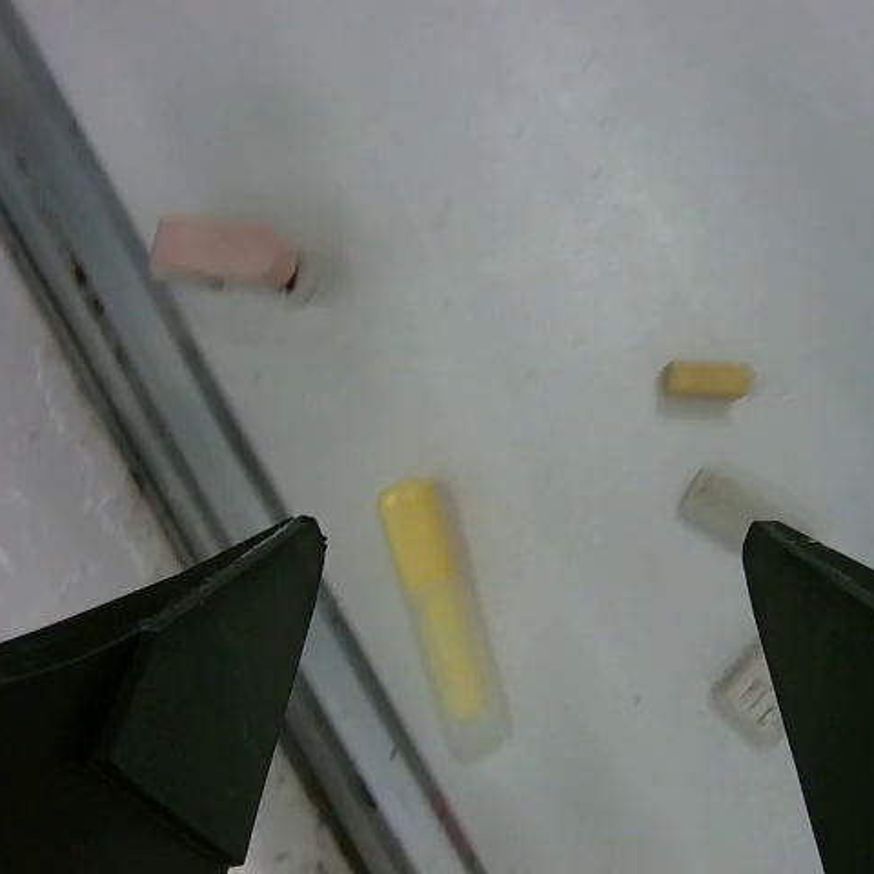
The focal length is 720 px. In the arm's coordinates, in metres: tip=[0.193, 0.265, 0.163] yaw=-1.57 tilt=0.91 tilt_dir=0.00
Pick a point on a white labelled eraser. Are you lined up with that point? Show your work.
White labelled eraser: pixel (749, 692)
Where the gripper would land, going straight down: (534, 504)
Gap right in the picture ~ 0.089 m
Gap up in the picture ~ -0.077 m
Picture right, in the arm's axes = (cos(yaw), sin(yaw)) = (cos(-1.57), sin(-1.57)) = (0.001, -1.000)
Picture up, in the arm's axes = (-sin(yaw), cos(yaw)) = (1.000, 0.001)
Move = gap right * picture right + gap up * picture up = 0.089 * (0.001, -1.000) + (-0.077) * (1.000, 0.001) = (-0.077, -0.089) m
Goal = tip + move = (0.193, 0.265) + (-0.077, -0.089) = (0.116, 0.176) m
Length of the move = sqrt((-0.077)**2 + (-0.089)**2) = 0.118 m
Lined up (within 0.02 m)? 0.118 >= 0.02, so no
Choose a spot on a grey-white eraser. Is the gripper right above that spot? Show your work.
Grey-white eraser: pixel (727, 501)
Where the gripper would land, going straight down: (534, 504)
Gap right in the picture ~ 0.082 m
Gap up in the picture ~ 0.001 m
Picture right, in the arm's axes = (cos(yaw), sin(yaw)) = (cos(-1.57), sin(-1.57)) = (0.001, -1.000)
Picture up, in the arm's axes = (-sin(yaw), cos(yaw)) = (1.000, 0.001)
Move = gap right * picture right + gap up * picture up = 0.082 * (0.001, -1.000) + 0.001 * (1.000, 0.001) = (0.001, -0.082) m
Goal = tip + move = (0.193, 0.265) + (0.001, -0.082) = (0.194, 0.183) m
Length of the move = sqrt(0.001**2 + (-0.082)**2) = 0.082 m
Lined up (within 0.02 m)? 0.082 >= 0.02, so no
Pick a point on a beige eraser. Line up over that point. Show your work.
Beige eraser: pixel (705, 379)
Where the gripper would land, going straight down: (534, 504)
Gap right in the picture ~ 0.071 m
Gap up in the picture ~ 0.052 m
Picture right, in the arm's axes = (cos(yaw), sin(yaw)) = (cos(-1.57), sin(-1.57)) = (0.001, -1.000)
Picture up, in the arm's axes = (-sin(yaw), cos(yaw)) = (1.000, 0.001)
Move = gap right * picture right + gap up * picture up = 0.071 * (0.001, -1.000) + 0.052 * (1.000, 0.001) = (0.052, -0.071) m
Goal = tip + move = (0.193, 0.265) + (0.052, -0.071) = (0.245, 0.194) m
Length of the move = sqrt(0.052**2 + (-0.071)**2) = 0.088 m
Lined up already (within 0.02 m)? 0.088 >= 0.02, so no
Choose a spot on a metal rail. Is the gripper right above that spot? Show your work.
Metal rail: pixel (135, 419)
Where the gripper would land, going straight down: (534, 504)
Gap right in the picture ~ -0.180 m
Gap up in the picture ~ 0.038 m
Picture right, in the arm's axes = (cos(yaw), sin(yaw)) = (cos(-1.57), sin(-1.57)) = (0.001, -1.000)
Picture up, in the arm's axes = (-sin(yaw), cos(yaw)) = (1.000, 0.001)
Move = gap right * picture right + gap up * picture up = -0.180 * (0.001, -1.000) + 0.038 * (1.000, 0.001) = (0.038, 0.180) m
Goal = tip + move = (0.193, 0.265) + (0.038, 0.180) = (0.231, 0.445) m
Length of the move = sqrt(0.038**2 + 0.180**2) = 0.184 m
Lined up (within 0.02 m)? 0.184 >= 0.02, so no
